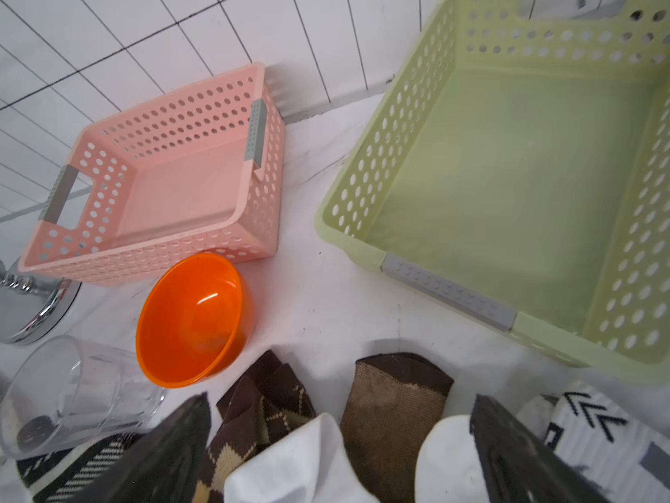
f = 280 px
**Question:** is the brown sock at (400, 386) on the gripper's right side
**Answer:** yes

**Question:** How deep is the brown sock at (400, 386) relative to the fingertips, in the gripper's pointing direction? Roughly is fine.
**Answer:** About 0.08 metres, forward only.

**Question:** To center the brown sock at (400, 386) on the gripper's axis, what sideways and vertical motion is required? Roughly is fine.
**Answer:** Shift 0.04 metres right and 0.09 metres down.

